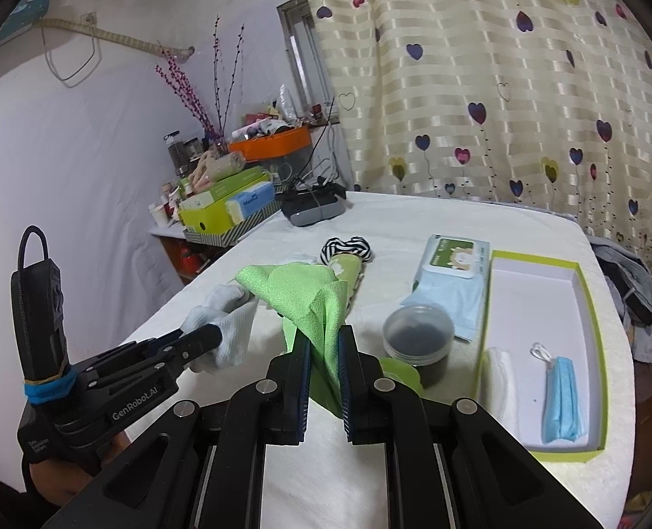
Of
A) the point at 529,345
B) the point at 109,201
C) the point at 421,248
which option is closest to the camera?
the point at 529,345

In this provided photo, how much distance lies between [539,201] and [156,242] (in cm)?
150.9

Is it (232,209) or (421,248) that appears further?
(232,209)

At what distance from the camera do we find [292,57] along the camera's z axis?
2.533 ft

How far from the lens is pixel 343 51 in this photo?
56.2cm

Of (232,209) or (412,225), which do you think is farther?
(232,209)

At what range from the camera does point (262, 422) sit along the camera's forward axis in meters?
0.065

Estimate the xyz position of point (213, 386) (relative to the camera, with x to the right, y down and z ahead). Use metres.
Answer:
(-0.140, 0.153, 0.290)

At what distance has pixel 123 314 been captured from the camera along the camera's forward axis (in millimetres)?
986

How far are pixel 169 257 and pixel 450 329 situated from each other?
1.287 metres

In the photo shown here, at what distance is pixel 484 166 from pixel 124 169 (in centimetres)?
136.8

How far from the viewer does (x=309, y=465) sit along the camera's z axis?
19.4 centimetres

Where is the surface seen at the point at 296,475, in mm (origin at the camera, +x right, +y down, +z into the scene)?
(-26, 192, 188)

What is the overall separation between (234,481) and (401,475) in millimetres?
37

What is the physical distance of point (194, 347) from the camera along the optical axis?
16.1cm

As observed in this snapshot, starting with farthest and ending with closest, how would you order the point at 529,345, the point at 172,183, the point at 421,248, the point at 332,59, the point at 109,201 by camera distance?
the point at 172,183
the point at 109,201
the point at 332,59
the point at 421,248
the point at 529,345

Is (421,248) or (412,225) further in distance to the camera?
(412,225)

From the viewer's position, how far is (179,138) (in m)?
1.045

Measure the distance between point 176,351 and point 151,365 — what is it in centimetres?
2.3

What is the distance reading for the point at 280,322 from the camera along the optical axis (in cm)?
36.7

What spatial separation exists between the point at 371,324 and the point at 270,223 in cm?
43.8

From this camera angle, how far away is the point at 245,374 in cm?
30.0

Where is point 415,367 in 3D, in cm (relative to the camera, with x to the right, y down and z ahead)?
(7.9, 9.0, 21.3)
